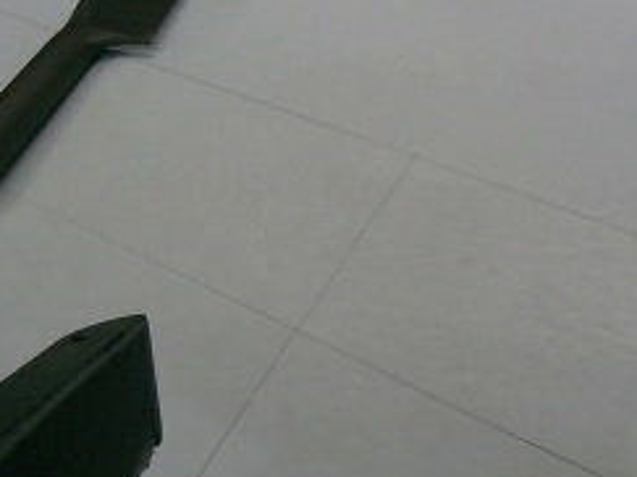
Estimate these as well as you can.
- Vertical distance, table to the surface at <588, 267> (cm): 0.0
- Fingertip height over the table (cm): 7.9
